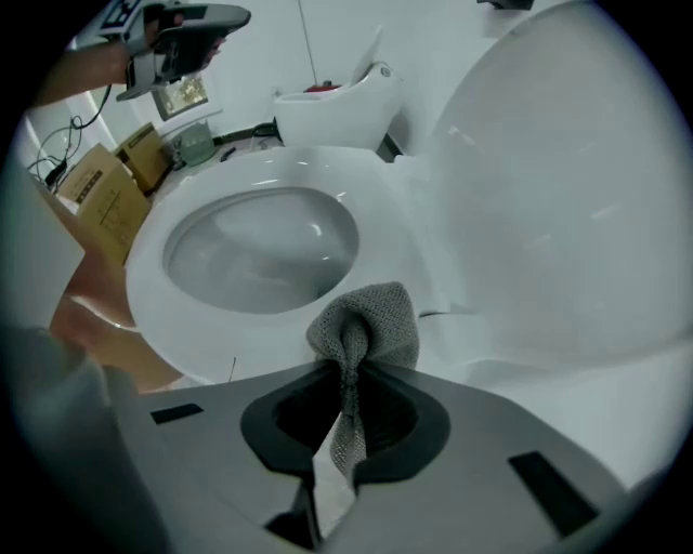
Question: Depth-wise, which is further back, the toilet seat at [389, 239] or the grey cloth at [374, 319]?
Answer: The toilet seat is further away.

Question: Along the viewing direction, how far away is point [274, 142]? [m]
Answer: It's about 1.117m away.

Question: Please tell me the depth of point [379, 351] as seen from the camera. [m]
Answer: Estimated at 0.099m.

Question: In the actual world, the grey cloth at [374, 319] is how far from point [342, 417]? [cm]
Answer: 7.4cm

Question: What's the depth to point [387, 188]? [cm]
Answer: Roughly 22.5cm.

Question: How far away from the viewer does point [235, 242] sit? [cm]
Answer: About 33.5cm.

